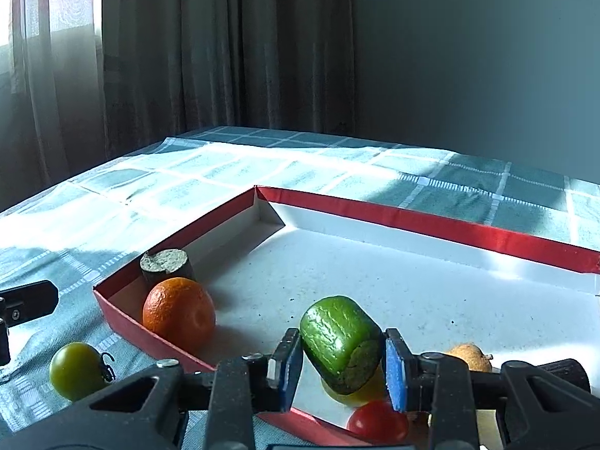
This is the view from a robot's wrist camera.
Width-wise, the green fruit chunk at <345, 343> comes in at 26 mm.
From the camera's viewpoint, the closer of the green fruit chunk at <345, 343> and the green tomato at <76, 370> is the green fruit chunk.
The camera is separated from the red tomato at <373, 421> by 148 mm.
